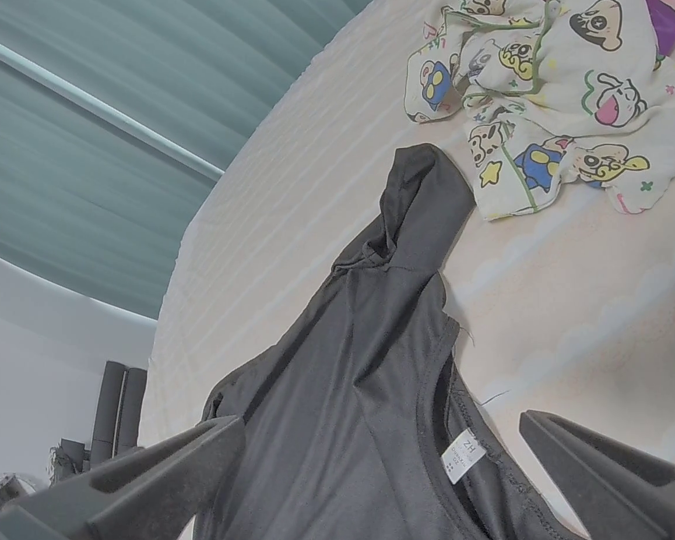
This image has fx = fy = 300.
depth at the spot at pixel 327,58: 0.8 metres
distance the spot at pixel 316,372 to the spot at pixel 164,200: 1.8 metres
the spot at pixel 131,339 or the spot at pixel 316,372 nearer camera: the spot at pixel 316,372
camera-nearest of the spot at pixel 309,48 and the spot at pixel 99,341: the spot at pixel 309,48
estimated depth of the spot at pixel 164,200: 1.7 metres
